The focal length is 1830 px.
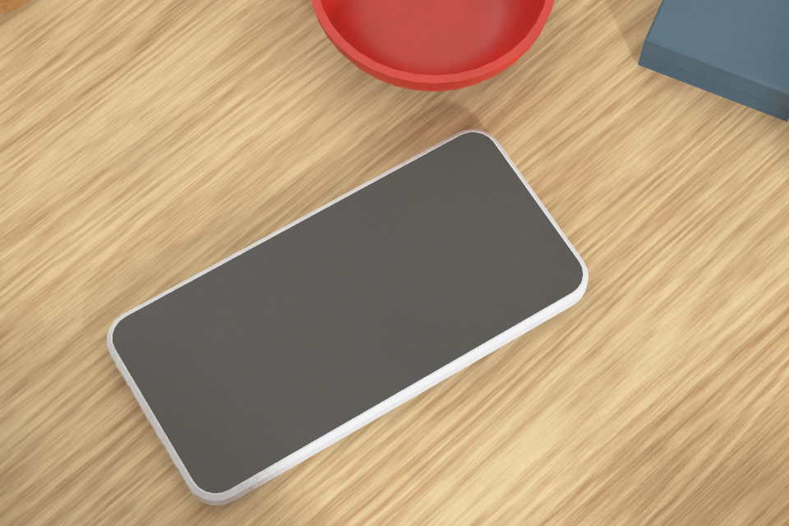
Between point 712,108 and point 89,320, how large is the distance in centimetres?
22.5

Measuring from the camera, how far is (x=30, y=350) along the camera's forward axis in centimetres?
59.2

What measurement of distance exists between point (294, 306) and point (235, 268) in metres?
0.02

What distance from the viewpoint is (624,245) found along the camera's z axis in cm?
61.1

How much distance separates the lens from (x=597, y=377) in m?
0.59

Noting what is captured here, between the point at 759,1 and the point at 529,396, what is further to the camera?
the point at 759,1

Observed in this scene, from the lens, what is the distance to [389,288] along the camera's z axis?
59.4 cm

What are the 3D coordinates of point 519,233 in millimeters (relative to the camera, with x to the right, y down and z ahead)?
(41, -10, 603)

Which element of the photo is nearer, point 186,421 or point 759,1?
point 186,421

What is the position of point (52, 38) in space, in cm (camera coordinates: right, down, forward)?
(-12.0, -7.9, 64.0)

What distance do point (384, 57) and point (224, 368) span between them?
127 millimetres

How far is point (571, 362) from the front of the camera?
59.4 cm

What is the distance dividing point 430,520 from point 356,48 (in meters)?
0.17

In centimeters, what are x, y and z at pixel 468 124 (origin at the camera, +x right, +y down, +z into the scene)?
(2.5, -4.8, 62.9)

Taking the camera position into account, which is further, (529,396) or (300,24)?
(300,24)

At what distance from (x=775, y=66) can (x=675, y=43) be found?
3.4 centimetres

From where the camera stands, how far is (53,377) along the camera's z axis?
58.9 centimetres

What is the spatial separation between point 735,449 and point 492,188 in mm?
117

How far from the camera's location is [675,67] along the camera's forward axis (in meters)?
0.63

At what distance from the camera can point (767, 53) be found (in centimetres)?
62.1

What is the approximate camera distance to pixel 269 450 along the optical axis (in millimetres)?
571
